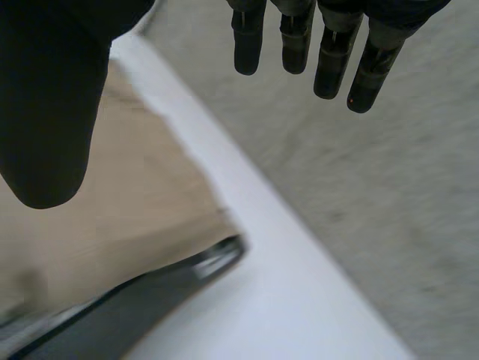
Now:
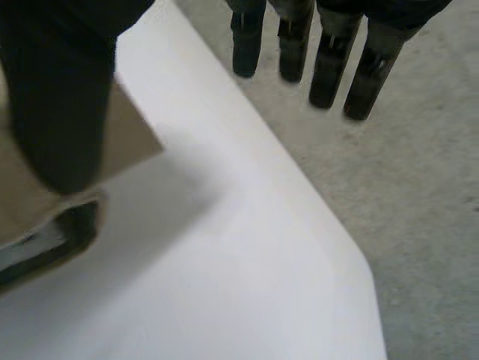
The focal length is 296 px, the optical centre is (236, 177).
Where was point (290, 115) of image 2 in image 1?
[364, 264]
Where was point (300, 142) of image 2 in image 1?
[377, 292]
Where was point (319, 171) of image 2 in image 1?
[402, 323]
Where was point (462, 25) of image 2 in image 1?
out of view
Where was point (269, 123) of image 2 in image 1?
[344, 271]
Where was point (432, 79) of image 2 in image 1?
out of view
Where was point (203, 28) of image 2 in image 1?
[280, 189]
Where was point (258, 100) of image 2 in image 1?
[332, 250]
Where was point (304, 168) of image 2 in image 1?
[385, 318]
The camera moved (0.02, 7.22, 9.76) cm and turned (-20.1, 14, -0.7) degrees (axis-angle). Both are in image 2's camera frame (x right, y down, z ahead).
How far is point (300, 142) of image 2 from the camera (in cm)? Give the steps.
In image 1: (377, 292)
Lens distortion: small
Without the rotation = (377, 292) rotated by (20.1, -14, 0.7) degrees = (289, 179)
Shift in y = 179 − 142 = 37 px
Pixels from centre = 179 − 177 = 2 px
Depth = (focal length × move down − pixels from centre × move ahead) ÷ shift = (296 × 7.22 − 2 × 9.76) ÷ 37 = (2137.12 − 19.52) ÷ 37 = 2117.6 ÷ 37 = 57.2 cm
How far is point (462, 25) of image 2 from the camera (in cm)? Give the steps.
In image 1: out of view, so can't triangulate
Depth ≈ 43.3 cm
